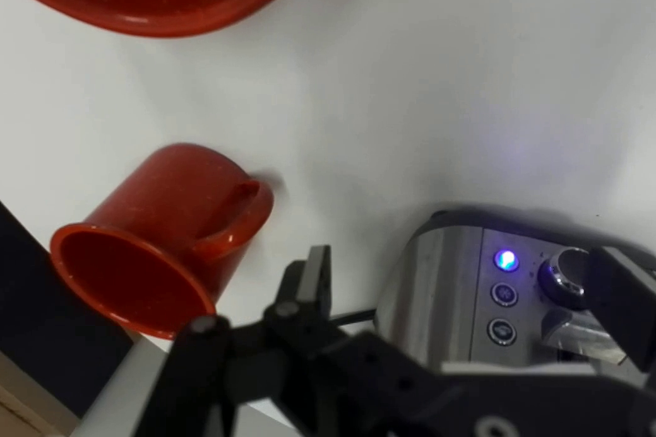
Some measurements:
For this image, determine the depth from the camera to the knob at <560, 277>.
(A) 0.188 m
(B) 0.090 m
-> (A)
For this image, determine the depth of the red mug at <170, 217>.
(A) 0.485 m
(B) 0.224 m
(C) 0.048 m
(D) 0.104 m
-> (B)
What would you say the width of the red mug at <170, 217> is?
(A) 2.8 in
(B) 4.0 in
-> (A)
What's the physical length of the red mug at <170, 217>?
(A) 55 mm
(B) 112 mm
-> (B)
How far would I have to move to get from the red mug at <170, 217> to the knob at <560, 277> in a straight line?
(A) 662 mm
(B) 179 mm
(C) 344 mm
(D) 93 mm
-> (B)
